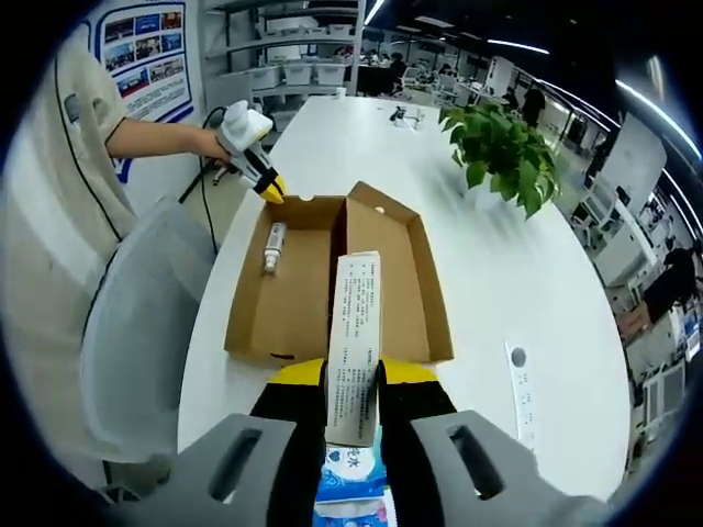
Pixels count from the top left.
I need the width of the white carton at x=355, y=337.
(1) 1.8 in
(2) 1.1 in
2

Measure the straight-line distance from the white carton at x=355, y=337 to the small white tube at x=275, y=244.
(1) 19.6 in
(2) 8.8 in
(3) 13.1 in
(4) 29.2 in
3

